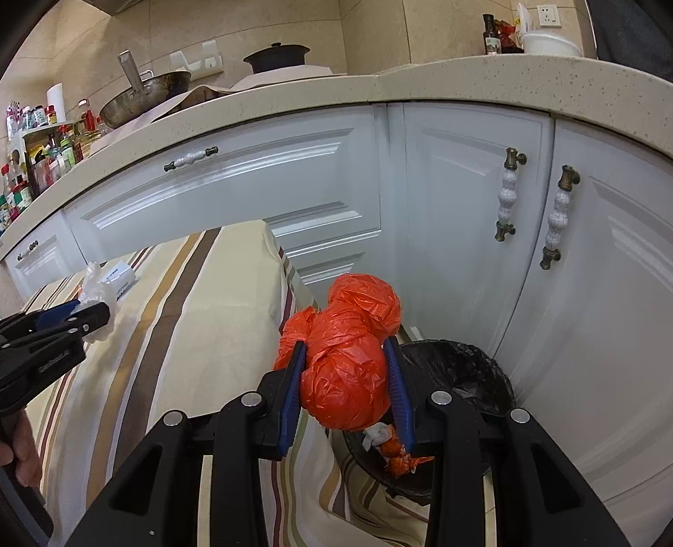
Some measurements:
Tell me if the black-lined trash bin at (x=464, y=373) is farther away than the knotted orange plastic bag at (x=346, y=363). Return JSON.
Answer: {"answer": true}
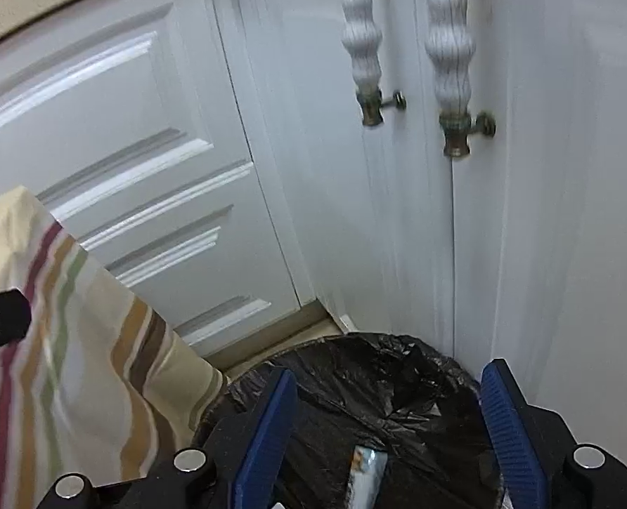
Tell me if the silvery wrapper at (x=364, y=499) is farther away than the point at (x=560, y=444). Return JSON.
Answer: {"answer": true}
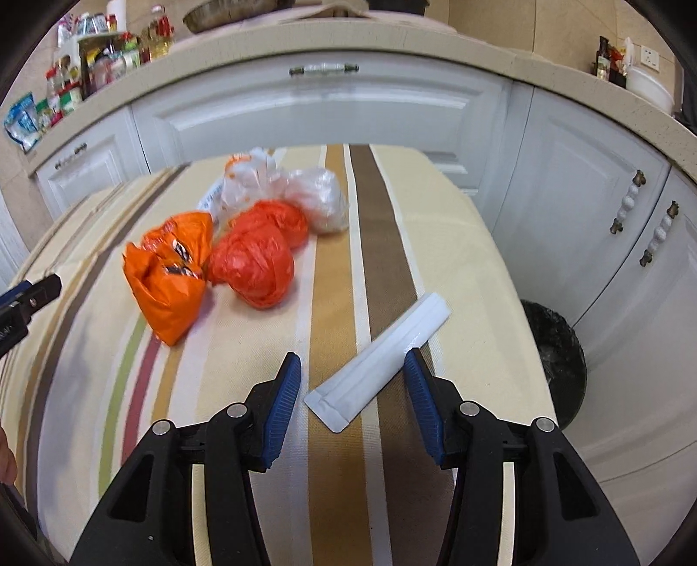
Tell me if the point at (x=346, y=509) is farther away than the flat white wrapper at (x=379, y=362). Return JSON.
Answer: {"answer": false}
